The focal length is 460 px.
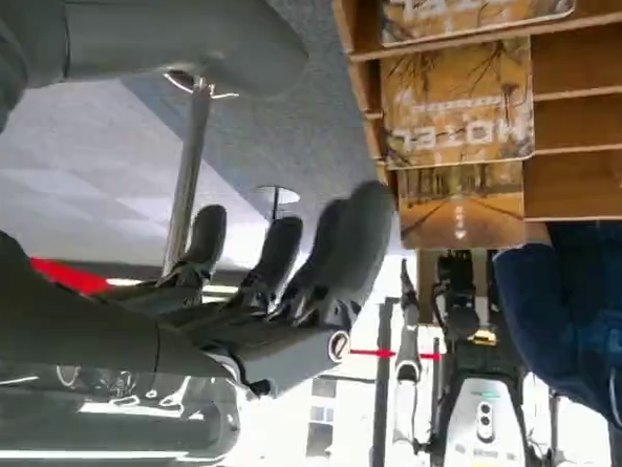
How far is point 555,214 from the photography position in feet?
0.639

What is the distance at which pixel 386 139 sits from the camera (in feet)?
0.590

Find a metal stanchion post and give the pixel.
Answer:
[188, 176]

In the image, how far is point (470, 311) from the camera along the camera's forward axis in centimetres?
170.8

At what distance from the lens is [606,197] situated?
191 millimetres

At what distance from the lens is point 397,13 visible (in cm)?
13.9

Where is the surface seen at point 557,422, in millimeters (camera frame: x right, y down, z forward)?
(873, 669, 1601)

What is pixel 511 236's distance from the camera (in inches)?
7.92

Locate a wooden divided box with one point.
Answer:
[598, 176]

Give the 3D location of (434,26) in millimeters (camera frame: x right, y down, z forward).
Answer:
(37, -62, 136)

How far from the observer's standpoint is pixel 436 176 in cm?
21.0

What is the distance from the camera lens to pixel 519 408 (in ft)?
5.146
